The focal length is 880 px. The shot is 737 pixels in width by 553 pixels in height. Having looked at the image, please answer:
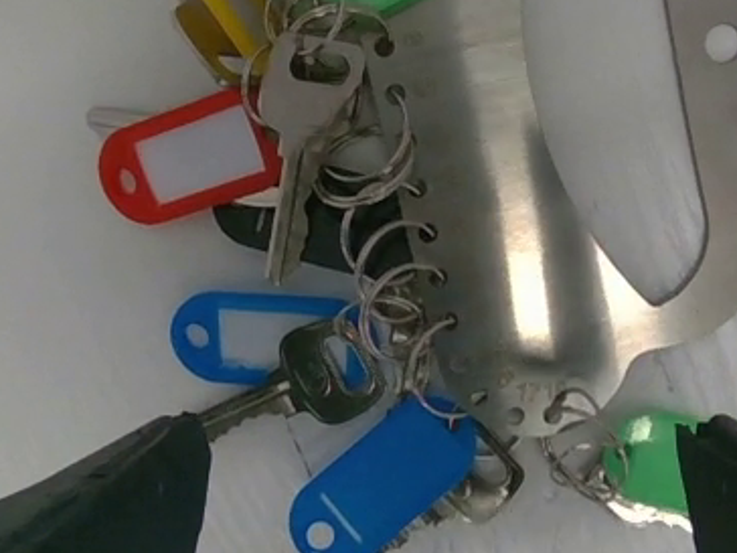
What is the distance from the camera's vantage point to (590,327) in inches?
7.91

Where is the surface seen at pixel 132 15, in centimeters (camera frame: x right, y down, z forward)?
(-5.3, -5.9, 20.6)

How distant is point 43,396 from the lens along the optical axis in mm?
224

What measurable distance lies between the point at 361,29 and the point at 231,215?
0.168 feet

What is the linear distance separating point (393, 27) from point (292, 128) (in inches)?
1.24

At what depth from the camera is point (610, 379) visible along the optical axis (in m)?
0.202

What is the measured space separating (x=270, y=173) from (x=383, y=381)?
0.055 metres

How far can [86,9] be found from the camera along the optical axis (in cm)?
20.8

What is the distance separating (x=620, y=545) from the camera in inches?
8.21

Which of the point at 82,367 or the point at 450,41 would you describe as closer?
the point at 450,41

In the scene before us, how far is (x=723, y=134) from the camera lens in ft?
0.625

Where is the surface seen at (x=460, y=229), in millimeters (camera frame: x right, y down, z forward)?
(21, -10, 200)

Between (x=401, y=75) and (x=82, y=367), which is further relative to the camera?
(x=82, y=367)

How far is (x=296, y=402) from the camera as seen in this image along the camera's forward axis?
211 mm

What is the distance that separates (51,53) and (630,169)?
135 mm

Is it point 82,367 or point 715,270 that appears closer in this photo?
point 715,270

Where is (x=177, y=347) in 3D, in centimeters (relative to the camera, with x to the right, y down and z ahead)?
(-4.5, 1.7, 21.5)

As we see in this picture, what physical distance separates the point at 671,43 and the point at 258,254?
10.5 centimetres

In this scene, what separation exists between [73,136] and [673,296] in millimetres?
145

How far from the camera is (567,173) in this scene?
0.197 meters

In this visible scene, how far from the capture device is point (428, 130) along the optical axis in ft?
0.651
